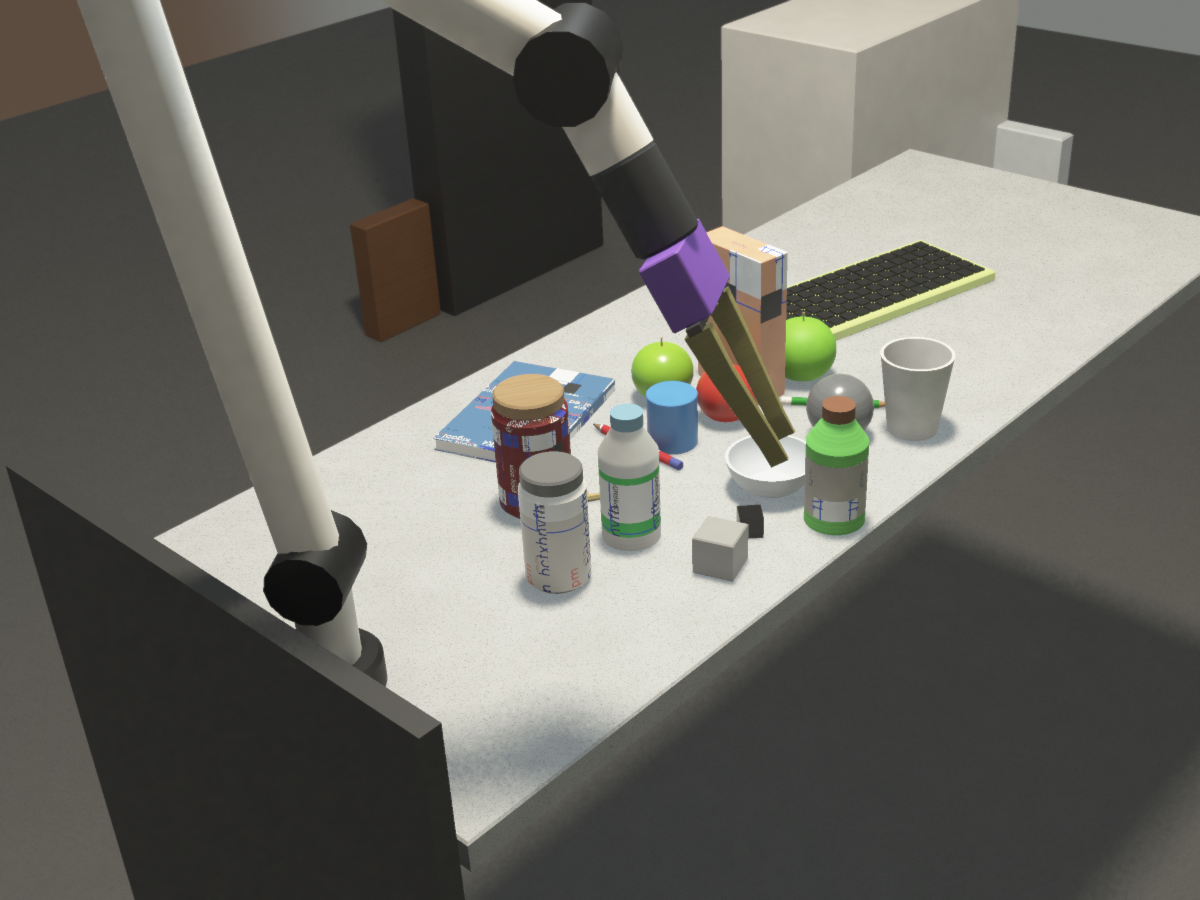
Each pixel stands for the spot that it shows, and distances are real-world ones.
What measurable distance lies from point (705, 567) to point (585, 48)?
1.779ft

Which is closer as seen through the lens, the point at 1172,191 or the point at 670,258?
the point at 670,258

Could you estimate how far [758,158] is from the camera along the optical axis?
2855 mm

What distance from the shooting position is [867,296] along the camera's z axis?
177.9 cm

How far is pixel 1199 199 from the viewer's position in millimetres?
4325

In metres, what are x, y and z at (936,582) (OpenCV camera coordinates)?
(0.635, 0.250, 2.799)

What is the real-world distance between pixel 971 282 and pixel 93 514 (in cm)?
108.3

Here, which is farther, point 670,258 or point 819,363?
point 819,363

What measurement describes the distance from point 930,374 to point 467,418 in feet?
1.580

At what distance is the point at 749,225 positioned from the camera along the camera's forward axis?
2942mm

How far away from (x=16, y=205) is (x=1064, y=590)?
11.536 feet

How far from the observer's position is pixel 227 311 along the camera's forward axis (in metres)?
1.032

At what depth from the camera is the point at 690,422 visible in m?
1.508

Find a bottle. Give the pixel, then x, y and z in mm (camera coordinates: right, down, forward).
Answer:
(836,470), at (215, 19, 1347)

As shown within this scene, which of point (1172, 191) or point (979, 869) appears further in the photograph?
point (1172, 191)

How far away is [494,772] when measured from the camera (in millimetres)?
1134

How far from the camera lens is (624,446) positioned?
1329 mm

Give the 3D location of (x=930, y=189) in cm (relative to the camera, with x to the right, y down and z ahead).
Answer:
(46.9, -37.0, 210.7)
